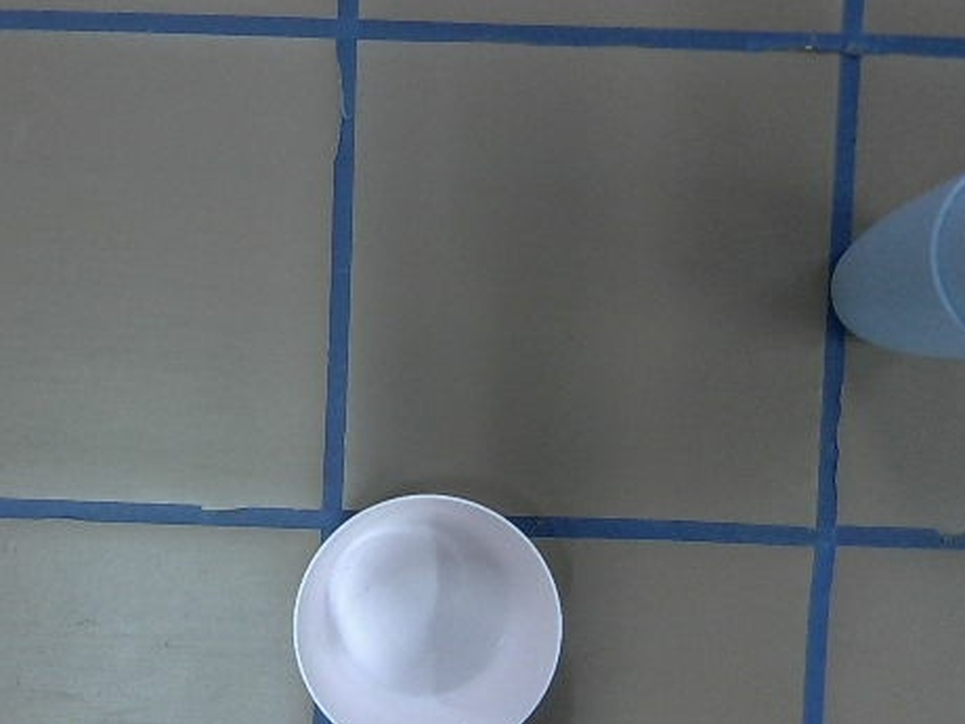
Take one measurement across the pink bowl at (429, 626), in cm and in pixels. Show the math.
True size ≈ 12.4 cm
Opposite edges: (292, 628), (563, 628)
Size in pixels = 563 − 292 = 271 px
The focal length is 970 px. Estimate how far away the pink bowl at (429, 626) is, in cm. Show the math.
Depth = focal length × true size / size in pixels = 970 × 12.4 / 271 = 44.4 cm
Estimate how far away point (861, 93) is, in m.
0.466
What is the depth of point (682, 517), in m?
0.472
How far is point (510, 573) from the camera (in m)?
0.460
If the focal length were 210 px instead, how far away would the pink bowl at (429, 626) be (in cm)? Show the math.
Depth = focal length × true size / size in pixels = 210 × 12.4 / 271 = 9.6 cm
